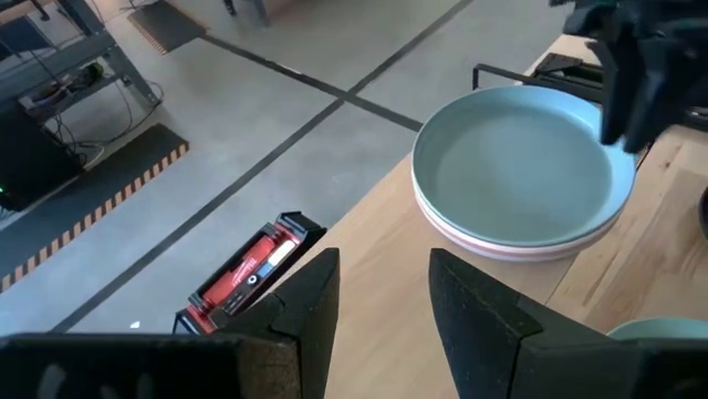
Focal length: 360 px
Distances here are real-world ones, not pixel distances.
What is the direct line distance between the spot at (445, 40) and the spot at (561, 191)?
2.52 meters
depth check: the spot at (518, 137) vs the spot at (377, 53), which is farther
The spot at (377, 53)
Where along the depth axis is the spot at (445, 40), counting from the camera?
2.52 meters
How far would I have to move to get from the spot at (377, 53) to the spot at (518, 137) in a straight line?
2.43 meters
Tell me the distance between the camera and the spot at (561, 191).
0.32 meters
Estimate how far from the lens the spot at (221, 253) is.
1.68 meters
